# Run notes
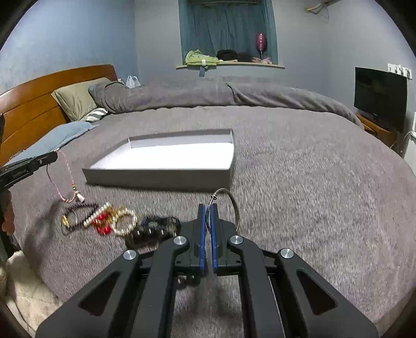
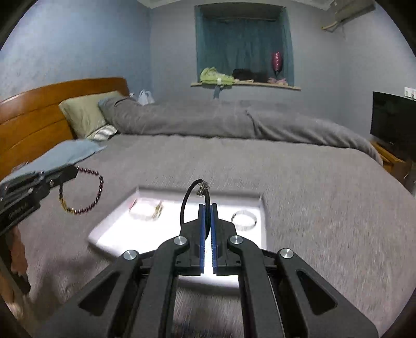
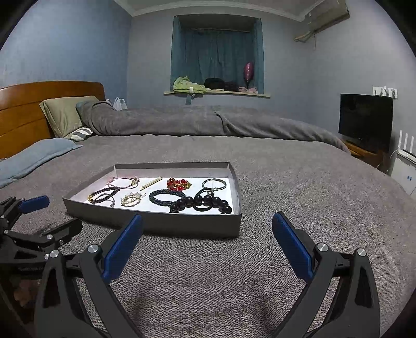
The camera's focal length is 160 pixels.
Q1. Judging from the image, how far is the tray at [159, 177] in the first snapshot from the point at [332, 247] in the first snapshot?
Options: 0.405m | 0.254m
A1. 0.254m

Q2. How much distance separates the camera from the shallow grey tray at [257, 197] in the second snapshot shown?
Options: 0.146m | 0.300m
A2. 0.300m

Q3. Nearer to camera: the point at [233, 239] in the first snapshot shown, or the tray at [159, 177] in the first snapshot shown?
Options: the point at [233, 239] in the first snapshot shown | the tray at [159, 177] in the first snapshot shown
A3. the point at [233, 239] in the first snapshot shown

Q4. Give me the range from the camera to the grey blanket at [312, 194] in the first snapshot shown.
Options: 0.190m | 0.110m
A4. 0.190m

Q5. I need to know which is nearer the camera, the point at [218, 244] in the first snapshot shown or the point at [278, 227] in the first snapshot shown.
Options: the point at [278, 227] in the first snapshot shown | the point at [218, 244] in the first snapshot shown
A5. the point at [218, 244] in the first snapshot shown

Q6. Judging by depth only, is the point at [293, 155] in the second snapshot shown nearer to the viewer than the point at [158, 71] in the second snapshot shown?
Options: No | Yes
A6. Yes

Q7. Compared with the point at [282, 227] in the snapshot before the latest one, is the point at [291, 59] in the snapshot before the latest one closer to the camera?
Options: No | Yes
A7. No

